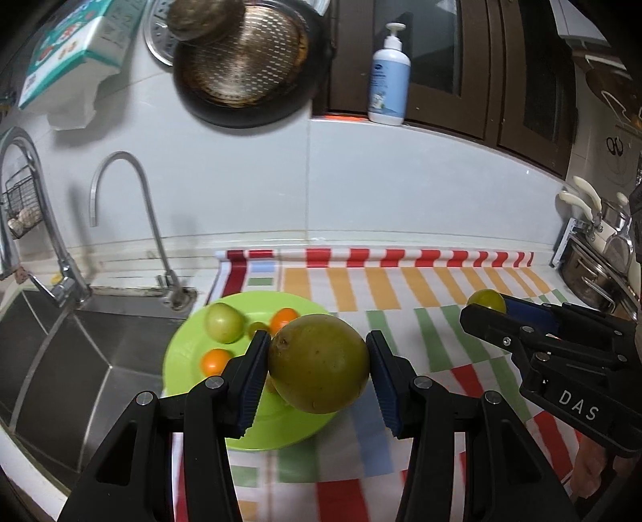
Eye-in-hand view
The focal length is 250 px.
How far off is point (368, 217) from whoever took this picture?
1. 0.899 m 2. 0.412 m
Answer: 2. 0.412 m
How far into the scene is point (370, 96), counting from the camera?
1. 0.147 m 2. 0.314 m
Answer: 2. 0.314 m
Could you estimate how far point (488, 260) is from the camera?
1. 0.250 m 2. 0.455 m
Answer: 2. 0.455 m
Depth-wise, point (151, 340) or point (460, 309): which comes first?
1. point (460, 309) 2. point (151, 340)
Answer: 2. point (151, 340)
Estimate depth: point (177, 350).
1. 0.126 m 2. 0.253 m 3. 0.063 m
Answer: 2. 0.253 m
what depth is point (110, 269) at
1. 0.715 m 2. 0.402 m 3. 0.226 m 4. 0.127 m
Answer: 2. 0.402 m
